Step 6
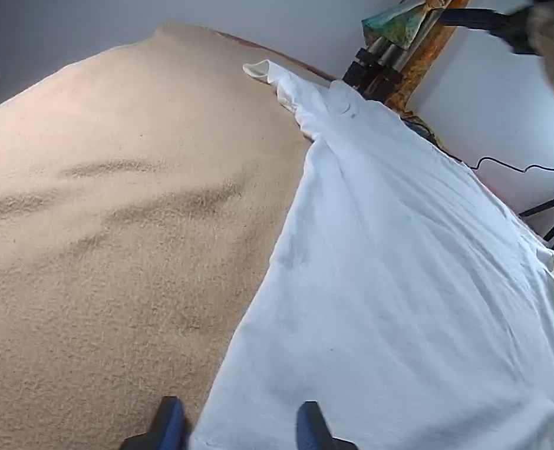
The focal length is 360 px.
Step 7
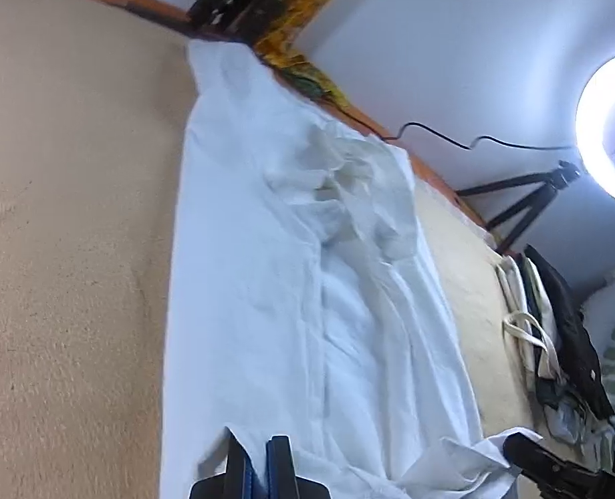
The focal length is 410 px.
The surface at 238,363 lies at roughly 7.0 inches from the camera.
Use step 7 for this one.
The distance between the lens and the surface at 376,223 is 11.9 inches.
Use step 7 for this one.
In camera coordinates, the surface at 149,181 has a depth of 8.5 inches.
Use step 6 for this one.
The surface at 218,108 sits 10.1 inches from the camera.
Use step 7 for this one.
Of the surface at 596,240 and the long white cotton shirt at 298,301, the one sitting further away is the surface at 596,240.
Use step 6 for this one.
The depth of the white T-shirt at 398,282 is 8.0 inches.
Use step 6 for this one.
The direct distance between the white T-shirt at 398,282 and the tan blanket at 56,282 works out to 6.9 inches.
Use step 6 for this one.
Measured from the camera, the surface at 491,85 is 21.6 inches away.
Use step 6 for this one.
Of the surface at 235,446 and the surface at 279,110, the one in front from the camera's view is the surface at 235,446.
